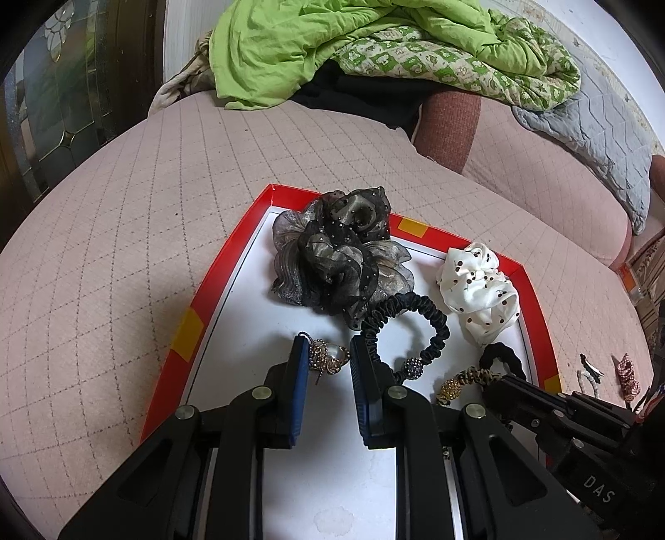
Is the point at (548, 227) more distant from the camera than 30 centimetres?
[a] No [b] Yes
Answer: b
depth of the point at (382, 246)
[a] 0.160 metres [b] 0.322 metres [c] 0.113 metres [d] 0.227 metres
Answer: a
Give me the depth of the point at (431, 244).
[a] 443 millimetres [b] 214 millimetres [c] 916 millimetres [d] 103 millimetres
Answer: b
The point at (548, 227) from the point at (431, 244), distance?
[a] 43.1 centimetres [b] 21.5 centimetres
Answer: a
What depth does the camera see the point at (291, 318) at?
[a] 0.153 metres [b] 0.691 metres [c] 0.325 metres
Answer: a
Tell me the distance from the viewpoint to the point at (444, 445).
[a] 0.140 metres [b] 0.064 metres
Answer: b
